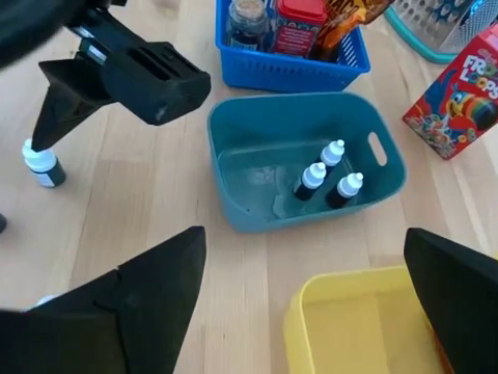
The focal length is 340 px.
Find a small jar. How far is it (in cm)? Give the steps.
Position in the image: (248, 22)
Edge pixels: (227, 21), (266, 26)
Size in the image = √((266 - 227)² + (26 - 21)²) = 39 px
Real size ≈ 3.8 cm
Depth = focal length × real size / size in the image = 340 × 3.8 / 39 = 33.1 cm
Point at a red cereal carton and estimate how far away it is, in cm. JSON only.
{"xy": [497, 73], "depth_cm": 29.9}
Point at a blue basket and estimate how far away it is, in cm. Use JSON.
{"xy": [259, 71], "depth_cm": 32.4}
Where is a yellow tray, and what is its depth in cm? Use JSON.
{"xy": [356, 326], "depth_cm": 26.8}
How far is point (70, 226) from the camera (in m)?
0.249
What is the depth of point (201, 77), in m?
0.172
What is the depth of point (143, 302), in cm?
6.7
